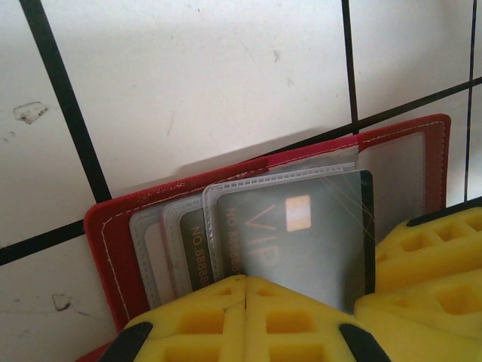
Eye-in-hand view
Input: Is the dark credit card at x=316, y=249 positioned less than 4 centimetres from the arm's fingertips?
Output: yes
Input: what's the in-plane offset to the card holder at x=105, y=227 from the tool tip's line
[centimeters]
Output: Jog 3.6 centimetres left and 2.8 centimetres up.
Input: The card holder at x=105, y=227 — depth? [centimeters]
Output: Maybe 7.7 centimetres.
